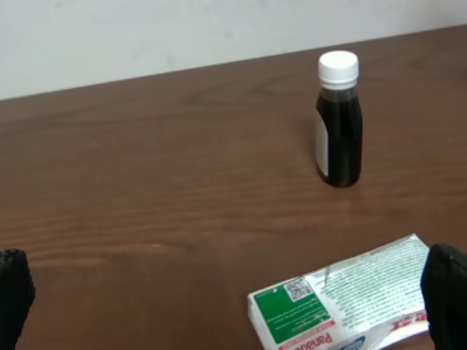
Operator: To centre the bottle at x=339, y=126 in the photo, should the bottle at x=339, y=126 be slid left or right, as seen from the camera?
Robot: Left.
Operator: Suppose the left side of the image were blacked out. Would the bottle at x=339, y=126 be hidden?
Robot: No.
